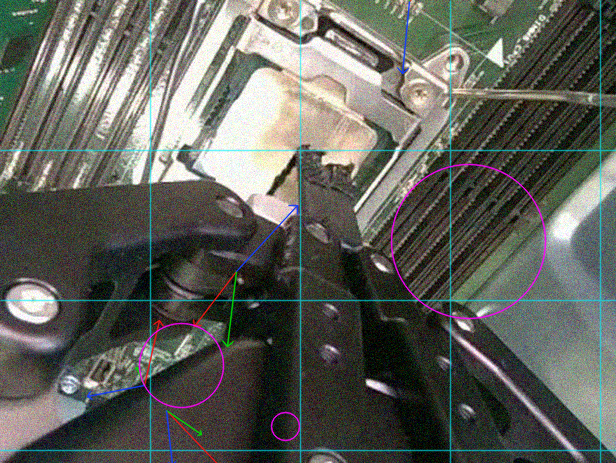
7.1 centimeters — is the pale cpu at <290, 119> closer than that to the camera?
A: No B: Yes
A
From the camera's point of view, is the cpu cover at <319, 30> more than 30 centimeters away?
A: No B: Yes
A
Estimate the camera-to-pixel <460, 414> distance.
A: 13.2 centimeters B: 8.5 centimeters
B
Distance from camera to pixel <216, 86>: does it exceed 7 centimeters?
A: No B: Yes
B
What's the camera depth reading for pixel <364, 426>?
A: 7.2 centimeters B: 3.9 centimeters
A
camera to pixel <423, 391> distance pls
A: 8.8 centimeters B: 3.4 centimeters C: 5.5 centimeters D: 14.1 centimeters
A
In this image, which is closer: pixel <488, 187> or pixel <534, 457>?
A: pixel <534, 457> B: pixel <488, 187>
A
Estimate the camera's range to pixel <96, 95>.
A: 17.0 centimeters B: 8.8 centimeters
A
